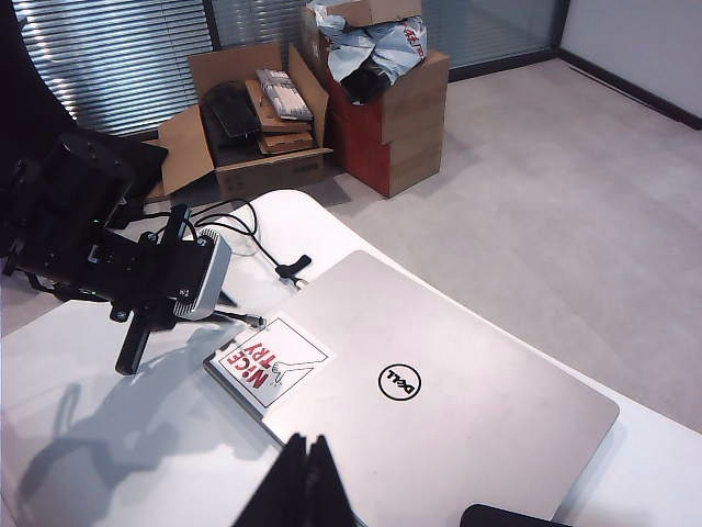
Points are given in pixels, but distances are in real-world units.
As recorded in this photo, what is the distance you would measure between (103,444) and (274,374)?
161mm

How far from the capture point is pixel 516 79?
2.574m

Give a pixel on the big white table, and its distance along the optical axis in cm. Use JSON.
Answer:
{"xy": [99, 439], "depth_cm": 45.4}

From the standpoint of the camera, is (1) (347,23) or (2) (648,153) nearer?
(1) (347,23)

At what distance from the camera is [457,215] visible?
1767 millimetres

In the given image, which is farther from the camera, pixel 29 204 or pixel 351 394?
pixel 351 394

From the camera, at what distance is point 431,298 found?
543mm

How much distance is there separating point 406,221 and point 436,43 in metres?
1.154

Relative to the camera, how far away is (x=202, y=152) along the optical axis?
6.044 ft

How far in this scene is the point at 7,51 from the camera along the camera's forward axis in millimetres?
1292

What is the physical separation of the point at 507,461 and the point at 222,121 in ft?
5.901

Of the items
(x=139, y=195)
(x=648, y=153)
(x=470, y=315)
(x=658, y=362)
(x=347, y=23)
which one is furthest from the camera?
(x=648, y=153)

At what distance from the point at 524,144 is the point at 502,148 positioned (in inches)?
4.08

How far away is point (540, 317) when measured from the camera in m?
1.412

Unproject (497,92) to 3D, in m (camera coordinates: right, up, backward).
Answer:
(0.692, 0.835, -2.474)

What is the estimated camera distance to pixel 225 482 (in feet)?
1.386

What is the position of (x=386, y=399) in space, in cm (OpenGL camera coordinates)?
(2.7, -12.5, -45.5)

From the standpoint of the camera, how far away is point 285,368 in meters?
0.484
